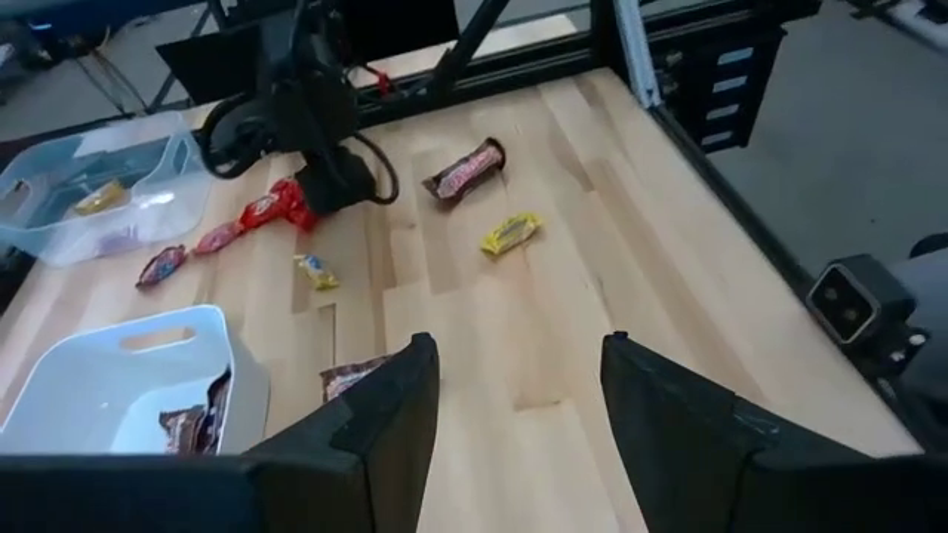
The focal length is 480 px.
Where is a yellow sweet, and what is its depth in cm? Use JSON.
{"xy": [510, 234], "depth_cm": 43.8}
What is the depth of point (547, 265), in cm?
42.1
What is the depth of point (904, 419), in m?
0.294
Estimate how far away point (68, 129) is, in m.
2.663
